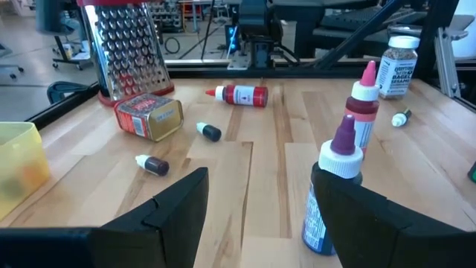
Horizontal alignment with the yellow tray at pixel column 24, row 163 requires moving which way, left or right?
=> left
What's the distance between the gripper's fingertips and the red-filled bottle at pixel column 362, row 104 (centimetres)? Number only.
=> 20.5
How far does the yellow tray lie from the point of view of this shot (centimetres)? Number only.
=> 25.8
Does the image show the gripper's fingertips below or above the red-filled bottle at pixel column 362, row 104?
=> below
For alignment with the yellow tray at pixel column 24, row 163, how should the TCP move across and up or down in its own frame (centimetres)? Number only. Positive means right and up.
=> -24.5, -6.1
